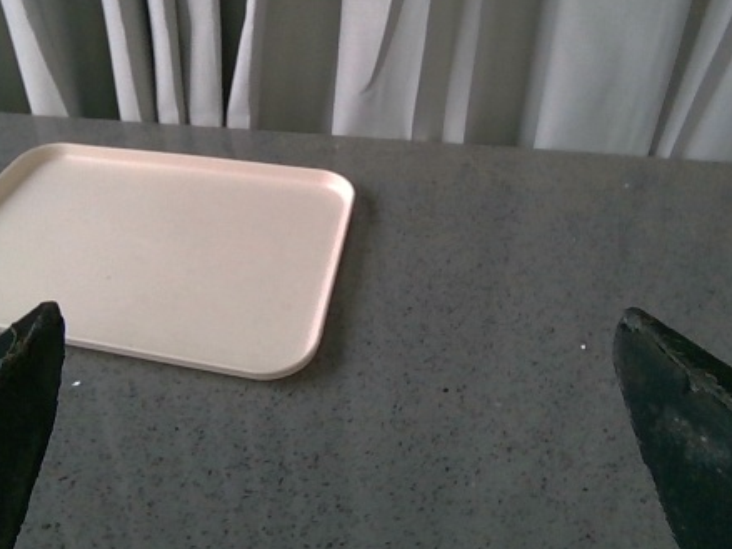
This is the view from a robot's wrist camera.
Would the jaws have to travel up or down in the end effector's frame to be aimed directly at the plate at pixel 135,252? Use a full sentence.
To aim directly at the plate at pixel 135,252, the end effector must shift, in its own frame, down.

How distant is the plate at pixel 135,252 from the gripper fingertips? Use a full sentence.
The distance from the fingertips to the plate at pixel 135,252 is 418 mm.

